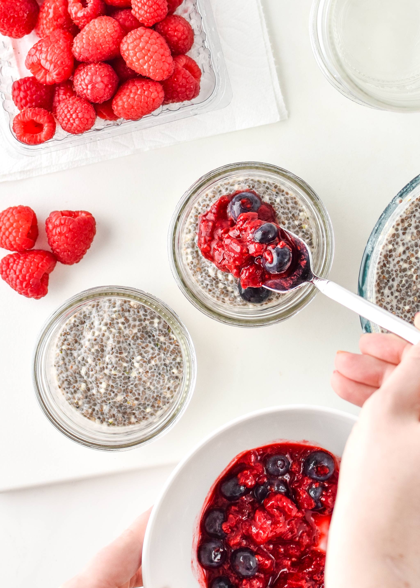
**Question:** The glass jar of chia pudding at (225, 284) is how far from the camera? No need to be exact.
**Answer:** 364 millimeters

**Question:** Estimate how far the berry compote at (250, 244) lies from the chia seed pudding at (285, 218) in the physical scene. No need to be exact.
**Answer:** 44 millimeters

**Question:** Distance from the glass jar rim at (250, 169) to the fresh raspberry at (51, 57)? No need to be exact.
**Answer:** 106 millimeters

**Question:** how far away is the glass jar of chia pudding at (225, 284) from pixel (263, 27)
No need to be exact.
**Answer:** 128 millimeters

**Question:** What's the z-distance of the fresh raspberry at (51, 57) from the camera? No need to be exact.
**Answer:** 353 millimeters

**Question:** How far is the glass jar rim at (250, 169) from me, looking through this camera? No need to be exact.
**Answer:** 365 millimeters

